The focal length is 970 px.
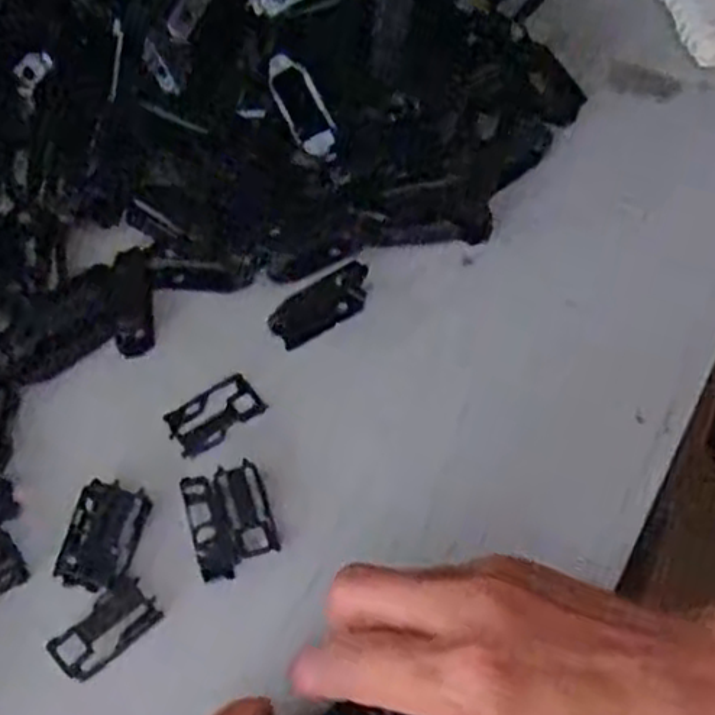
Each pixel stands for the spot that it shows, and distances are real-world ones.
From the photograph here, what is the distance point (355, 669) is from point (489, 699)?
43mm

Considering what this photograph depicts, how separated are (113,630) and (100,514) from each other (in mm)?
47

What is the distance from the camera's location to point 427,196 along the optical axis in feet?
1.485

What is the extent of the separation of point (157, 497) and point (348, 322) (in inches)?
4.54

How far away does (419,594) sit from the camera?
0.296 metres

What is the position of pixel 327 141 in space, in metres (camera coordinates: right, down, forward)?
(-0.014, -0.098, 0.446)

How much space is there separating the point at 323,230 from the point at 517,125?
11.3 centimetres

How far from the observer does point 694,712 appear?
282 millimetres

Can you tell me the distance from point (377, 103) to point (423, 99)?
25 millimetres

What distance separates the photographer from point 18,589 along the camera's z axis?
37.0 cm

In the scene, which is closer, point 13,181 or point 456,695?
point 456,695

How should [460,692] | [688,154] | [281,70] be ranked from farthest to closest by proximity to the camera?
[688,154] → [281,70] → [460,692]

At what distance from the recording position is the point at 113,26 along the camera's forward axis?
0.438 metres

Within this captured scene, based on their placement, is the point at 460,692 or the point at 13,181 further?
the point at 13,181

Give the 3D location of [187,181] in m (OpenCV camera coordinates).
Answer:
(-0.077, -0.079, 0.442)

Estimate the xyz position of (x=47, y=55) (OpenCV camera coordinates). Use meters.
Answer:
(-0.140, -0.135, 0.442)

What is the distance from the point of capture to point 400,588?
299mm

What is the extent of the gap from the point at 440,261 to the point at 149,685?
224 millimetres

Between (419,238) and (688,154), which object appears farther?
(688,154)

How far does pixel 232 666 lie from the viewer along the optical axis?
0.365 meters

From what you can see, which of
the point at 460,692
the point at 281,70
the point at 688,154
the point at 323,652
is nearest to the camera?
the point at 460,692

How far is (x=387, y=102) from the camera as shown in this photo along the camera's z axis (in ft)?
1.470

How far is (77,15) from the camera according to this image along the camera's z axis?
44.0 centimetres
